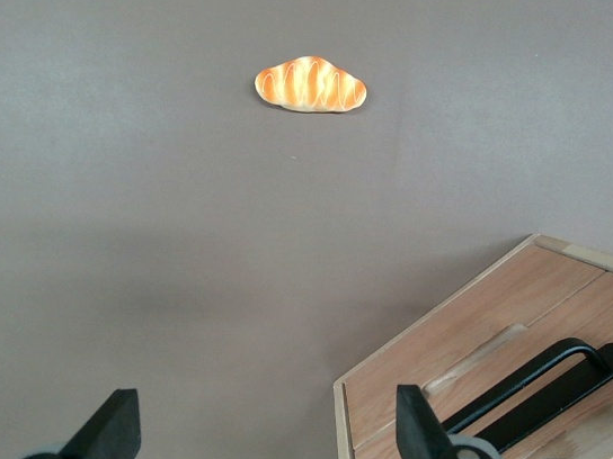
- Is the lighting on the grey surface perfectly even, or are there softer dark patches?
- The lighting is uneven, with soft dark shadows across parts of the grey surface.
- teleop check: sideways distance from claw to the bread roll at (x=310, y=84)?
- right 1.2 inches
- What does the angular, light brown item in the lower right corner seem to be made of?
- It seems to be made of wood, or something with a wood-grain finish.
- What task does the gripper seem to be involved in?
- Possibly picking up the bread-shaped item
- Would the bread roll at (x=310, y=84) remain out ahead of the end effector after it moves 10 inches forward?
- yes
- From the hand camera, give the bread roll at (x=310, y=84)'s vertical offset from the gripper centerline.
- up 6.6 inches
